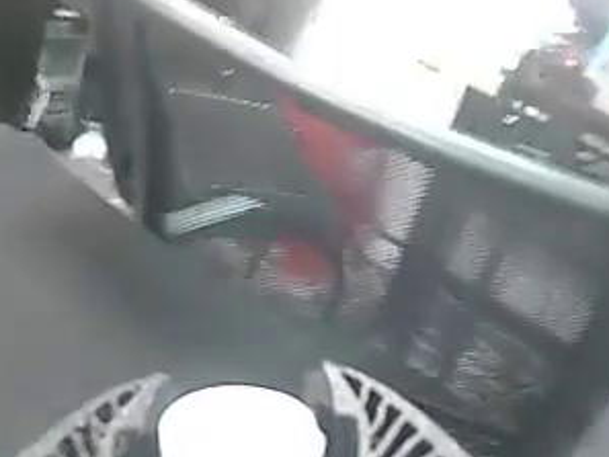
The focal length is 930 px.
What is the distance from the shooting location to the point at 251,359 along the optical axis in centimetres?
58.6

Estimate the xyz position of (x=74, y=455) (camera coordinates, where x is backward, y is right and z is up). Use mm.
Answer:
(-108, -27, -26)

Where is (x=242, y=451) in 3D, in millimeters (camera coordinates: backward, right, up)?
(-117, -8, -28)

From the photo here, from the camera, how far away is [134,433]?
11.4 centimetres

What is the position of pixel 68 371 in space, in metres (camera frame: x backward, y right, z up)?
(-0.526, -0.134, -0.081)

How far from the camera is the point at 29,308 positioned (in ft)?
1.860

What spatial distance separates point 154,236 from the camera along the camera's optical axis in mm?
681

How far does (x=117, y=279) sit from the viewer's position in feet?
2.035

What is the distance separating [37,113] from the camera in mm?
2020

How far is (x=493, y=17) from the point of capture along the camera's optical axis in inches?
73.00

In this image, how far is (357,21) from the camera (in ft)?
6.803

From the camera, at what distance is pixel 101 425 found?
0.113 metres
